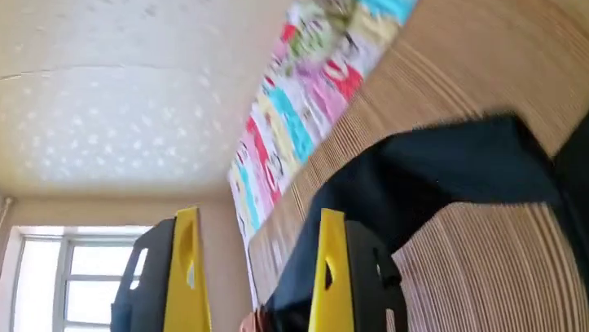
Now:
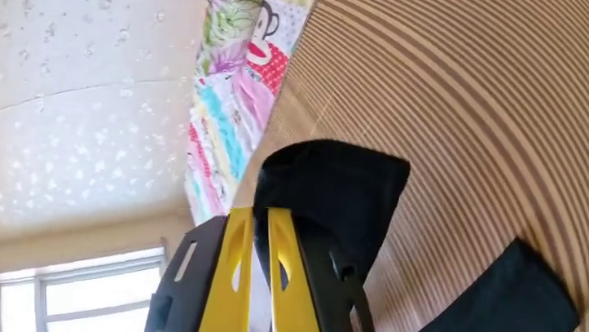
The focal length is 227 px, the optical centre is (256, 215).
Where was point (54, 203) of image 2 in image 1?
[102, 167]
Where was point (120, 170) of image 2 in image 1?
[174, 149]
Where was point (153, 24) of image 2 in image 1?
[240, 28]
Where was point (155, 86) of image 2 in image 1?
[228, 80]
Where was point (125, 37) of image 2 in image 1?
[215, 33]
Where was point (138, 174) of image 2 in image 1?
[191, 157]
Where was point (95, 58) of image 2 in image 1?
[185, 43]
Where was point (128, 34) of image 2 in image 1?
[218, 31]
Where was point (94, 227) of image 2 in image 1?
[133, 201]
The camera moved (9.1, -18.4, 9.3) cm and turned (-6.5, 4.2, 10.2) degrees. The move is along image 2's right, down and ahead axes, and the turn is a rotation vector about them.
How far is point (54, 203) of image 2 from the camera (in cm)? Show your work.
Match in image 1: (102, 167)
Lens distortion: too large to triangulate
Depth ≈ 108.0 cm
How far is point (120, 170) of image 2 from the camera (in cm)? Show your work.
Match in image 1: (174, 149)
Lens distortion: too large to triangulate
Depth ≈ 109.5 cm
